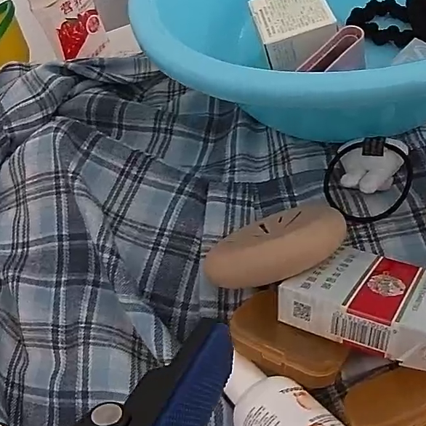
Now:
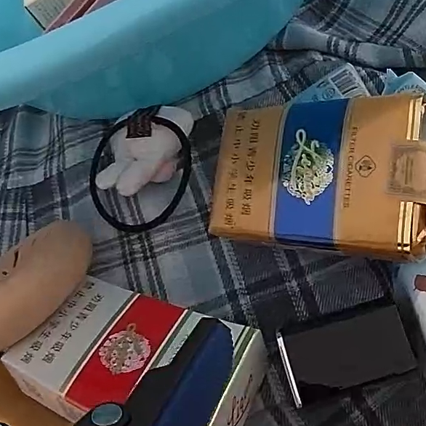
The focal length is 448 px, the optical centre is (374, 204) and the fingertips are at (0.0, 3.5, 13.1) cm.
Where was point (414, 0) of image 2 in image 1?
out of view
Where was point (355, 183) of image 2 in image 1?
out of view
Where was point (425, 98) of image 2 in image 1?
out of view
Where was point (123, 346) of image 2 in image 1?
[384, 282]
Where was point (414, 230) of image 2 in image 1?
out of view
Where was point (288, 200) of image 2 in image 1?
out of view
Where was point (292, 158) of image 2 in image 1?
out of view
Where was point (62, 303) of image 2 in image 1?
[328, 256]
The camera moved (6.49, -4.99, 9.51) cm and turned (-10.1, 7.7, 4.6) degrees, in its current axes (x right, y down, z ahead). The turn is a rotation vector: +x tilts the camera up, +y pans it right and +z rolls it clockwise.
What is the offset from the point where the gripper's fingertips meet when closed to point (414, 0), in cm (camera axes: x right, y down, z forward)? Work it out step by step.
Same point in image 1: out of view, so can't triangulate
Depth ≈ 21.8 cm
Right of the camera ≈ 2.1 cm
Down from the camera ≈ -10.8 cm
Offset = (right, down, depth) - fingertips = (2.1, -10.8, 21.8) - (0.0, 3.5, 13.1) = (2.1, -14.3, 8.7) cm
Would closing now pinch that exact spot? no
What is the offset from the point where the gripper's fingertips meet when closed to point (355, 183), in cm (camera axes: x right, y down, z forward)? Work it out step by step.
Same point in image 1: out of view, so can't triangulate
Depth ≈ 15.0 cm
Right of the camera = (x - centre x) · depth / focal length = (355 - 374) · 15.0 / 448 = -0.6 cm
Down from the camera = (y - centre y) · depth / focal length = (183 - 204) · 15.0 / 448 = -0.7 cm
Offset = (right, down, depth) - fingertips = (-0.6, -0.7, 15.0) - (0.0, 3.5, 13.1) = (-0.6, -4.2, 1.9) cm
Would closing now pinch that exact spot? no
